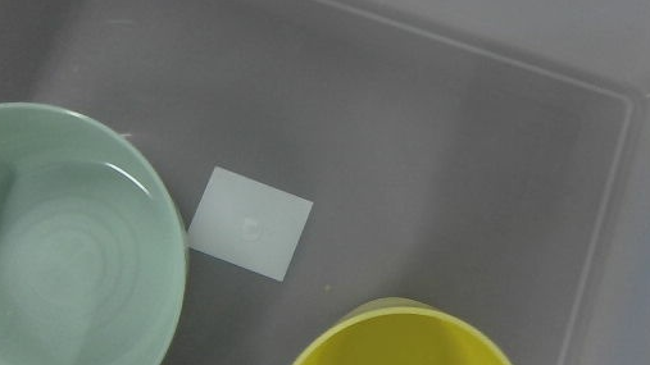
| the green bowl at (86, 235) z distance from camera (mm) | 245 |
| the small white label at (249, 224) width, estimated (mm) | 44 |
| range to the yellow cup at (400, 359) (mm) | 245 |
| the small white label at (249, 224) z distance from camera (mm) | 252 |
